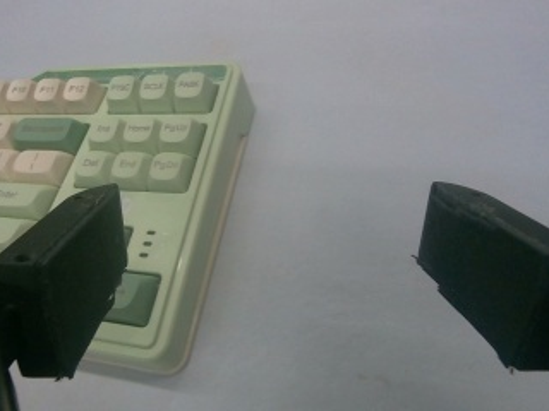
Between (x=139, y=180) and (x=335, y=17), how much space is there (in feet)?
0.611

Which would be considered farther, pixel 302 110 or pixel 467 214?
pixel 302 110

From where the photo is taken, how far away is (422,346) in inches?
5.47

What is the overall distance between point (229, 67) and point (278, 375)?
0.478 ft

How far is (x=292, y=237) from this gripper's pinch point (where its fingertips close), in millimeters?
58

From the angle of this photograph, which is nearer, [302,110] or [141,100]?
[141,100]

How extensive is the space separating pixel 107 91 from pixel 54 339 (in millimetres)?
150

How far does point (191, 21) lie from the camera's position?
0.283m

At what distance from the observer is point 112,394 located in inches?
5.51

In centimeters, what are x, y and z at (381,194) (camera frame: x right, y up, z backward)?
(4.9, 0.5, -17.7)

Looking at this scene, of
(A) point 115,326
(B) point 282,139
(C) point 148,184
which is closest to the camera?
(A) point 115,326

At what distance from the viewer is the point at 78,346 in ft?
0.232

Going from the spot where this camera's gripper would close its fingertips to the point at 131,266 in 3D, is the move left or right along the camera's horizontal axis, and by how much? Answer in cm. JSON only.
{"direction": "left", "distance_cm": 5.6}

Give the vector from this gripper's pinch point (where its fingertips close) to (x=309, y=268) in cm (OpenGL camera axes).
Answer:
(1.4, -2.0, -4.8)

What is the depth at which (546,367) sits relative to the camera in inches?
2.99

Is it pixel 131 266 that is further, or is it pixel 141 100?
pixel 141 100

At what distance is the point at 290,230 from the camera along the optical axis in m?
0.172

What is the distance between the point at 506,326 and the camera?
0.078 meters

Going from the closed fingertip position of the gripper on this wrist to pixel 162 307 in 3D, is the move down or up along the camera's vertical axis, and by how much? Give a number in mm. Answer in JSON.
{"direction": "down", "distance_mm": 30}

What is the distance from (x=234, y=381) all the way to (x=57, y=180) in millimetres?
119

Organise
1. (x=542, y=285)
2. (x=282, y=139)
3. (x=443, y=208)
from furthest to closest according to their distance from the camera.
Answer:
1. (x=282, y=139)
2. (x=443, y=208)
3. (x=542, y=285)

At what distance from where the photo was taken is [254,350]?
144 millimetres

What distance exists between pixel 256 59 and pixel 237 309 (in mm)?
168

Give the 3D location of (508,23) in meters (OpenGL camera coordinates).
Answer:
(0.139, 0.109, -0.233)

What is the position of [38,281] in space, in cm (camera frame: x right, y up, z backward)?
(-4.0, -1.3, -6.1)

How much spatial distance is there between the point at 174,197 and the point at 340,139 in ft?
0.309

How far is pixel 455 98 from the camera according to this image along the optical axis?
20.4 centimetres
